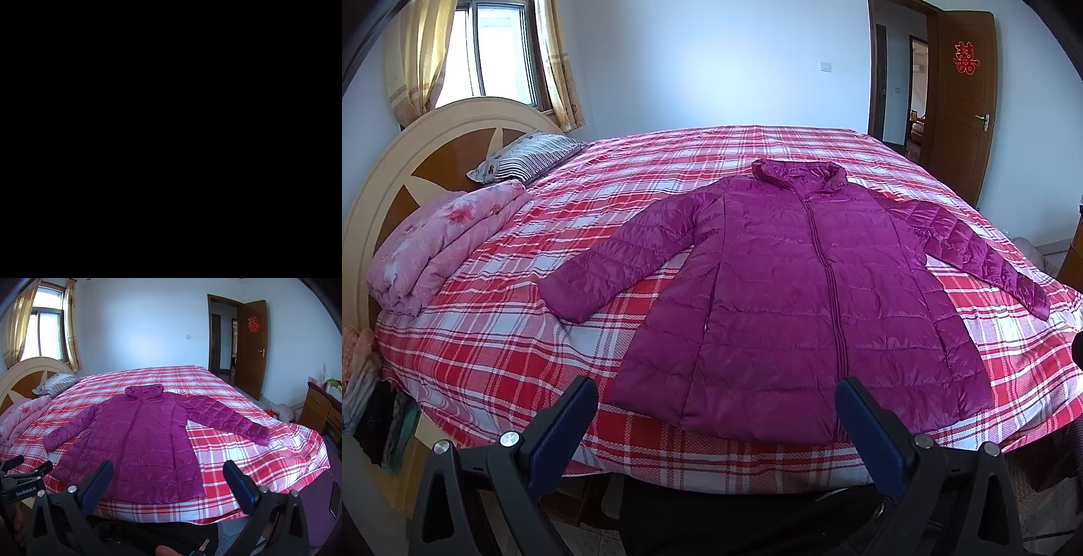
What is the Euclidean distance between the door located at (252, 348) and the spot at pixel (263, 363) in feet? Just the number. 1.4
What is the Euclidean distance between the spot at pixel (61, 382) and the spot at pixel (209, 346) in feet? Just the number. 8.1
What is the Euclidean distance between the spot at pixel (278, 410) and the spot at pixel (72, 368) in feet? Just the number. 9.9
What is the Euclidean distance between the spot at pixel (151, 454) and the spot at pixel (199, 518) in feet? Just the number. 0.7
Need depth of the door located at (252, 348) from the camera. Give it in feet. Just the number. 5.8
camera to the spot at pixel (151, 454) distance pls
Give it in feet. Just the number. 1.1
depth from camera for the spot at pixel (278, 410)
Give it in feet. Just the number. 4.1
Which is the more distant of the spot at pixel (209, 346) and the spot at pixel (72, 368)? spot at pixel (209, 346)
